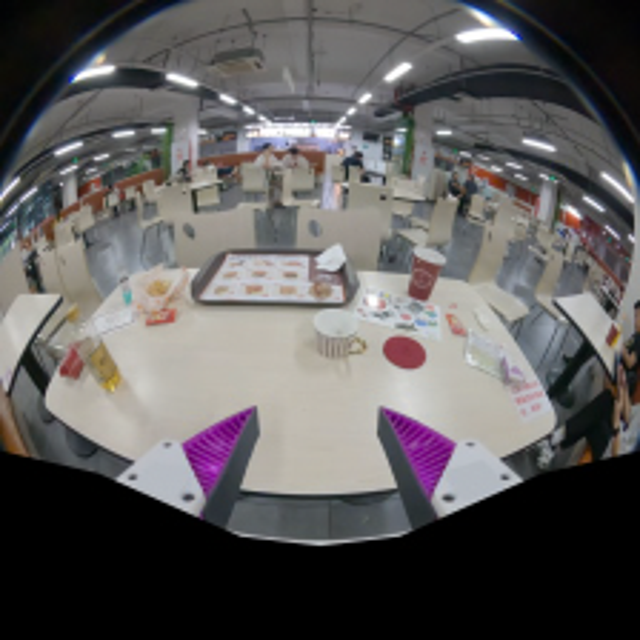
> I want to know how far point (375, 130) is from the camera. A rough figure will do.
Roughly 587cm.
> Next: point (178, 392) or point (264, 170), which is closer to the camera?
Point (178, 392).
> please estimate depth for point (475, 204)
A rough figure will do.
Roughly 328cm.
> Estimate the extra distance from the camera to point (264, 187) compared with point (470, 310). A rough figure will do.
Roughly 266cm.
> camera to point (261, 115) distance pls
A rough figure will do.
Roughly 533cm.
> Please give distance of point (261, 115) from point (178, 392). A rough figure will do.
Roughly 805cm.
